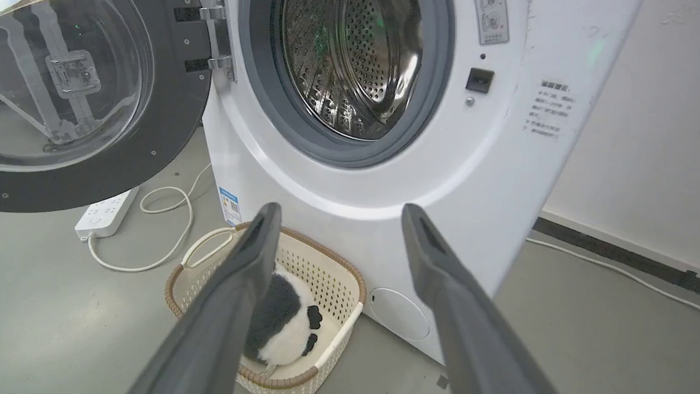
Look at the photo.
farther target (the door seen at <174, 130>, the white power strip seen at <106, 212>) ... The white power strip.
viewer distance to the spot at <53, 314> ... 55.8 cm.
estimated depth of the spot at <212, 185> ... 95.1 cm.
distance from the white power strip seen at <106, 212> to the door seen at <174, 130> ... 49.4 cm.
depth at the spot at <18, 266> ... 64.3 cm.
the spot at <201, 158> distance from lens ... 109.2 cm.
